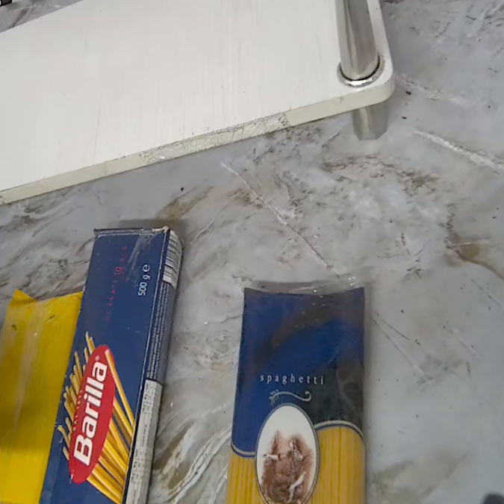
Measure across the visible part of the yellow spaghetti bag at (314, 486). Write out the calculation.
True size ≈ 8.0 cm
Edge pixels: (227, 485), (363, 487)
Size in the image = √((363 - 227)² + (487 - 485)²) = 136 px
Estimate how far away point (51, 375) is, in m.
0.377
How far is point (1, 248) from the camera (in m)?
0.491
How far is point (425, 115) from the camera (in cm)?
38.4
